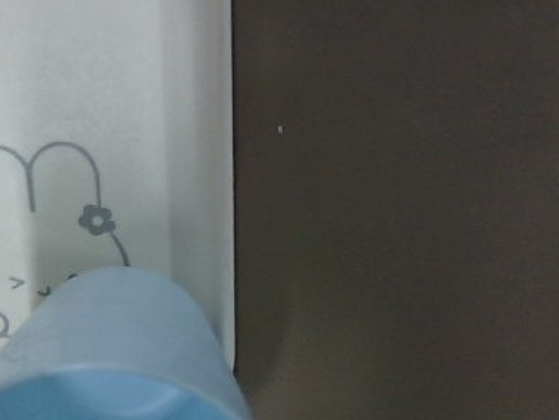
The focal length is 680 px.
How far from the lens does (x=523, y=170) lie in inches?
8.59

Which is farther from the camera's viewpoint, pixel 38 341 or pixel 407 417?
pixel 407 417

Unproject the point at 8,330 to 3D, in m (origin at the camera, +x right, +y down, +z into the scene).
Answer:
(-0.085, 0.038, 0.206)

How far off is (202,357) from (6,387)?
1.70 inches

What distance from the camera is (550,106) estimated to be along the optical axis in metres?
0.214

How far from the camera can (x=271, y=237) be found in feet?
0.696

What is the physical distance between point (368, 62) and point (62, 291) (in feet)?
0.362

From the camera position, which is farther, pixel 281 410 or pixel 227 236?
pixel 281 410

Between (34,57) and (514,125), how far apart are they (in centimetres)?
14.3

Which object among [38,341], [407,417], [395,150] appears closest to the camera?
[38,341]

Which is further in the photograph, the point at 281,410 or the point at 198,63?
the point at 281,410

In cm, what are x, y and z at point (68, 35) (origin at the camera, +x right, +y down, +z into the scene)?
(-5.9, -4.8, 18.5)

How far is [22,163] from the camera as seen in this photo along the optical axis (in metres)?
0.193

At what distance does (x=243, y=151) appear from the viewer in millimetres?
204

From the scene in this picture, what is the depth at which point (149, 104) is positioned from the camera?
0.193m

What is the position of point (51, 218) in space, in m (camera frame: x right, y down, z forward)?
(-0.068, 0.003, 0.198)

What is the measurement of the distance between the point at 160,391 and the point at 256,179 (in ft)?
0.249

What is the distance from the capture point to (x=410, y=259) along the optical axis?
0.725 ft

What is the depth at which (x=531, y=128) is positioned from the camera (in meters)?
0.215

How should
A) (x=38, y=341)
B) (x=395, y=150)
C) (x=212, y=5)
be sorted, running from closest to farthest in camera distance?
(x=38, y=341), (x=212, y=5), (x=395, y=150)

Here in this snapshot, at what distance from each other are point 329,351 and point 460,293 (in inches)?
1.83

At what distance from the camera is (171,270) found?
20.8 centimetres

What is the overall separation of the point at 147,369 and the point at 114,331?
2.1 centimetres
